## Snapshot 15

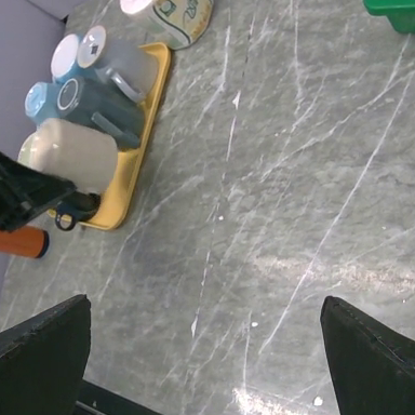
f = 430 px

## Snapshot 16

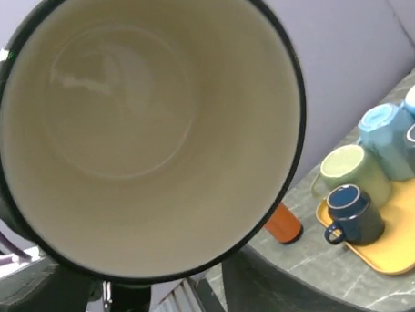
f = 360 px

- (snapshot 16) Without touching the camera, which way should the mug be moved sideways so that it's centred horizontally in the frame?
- left
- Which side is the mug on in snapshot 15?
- left
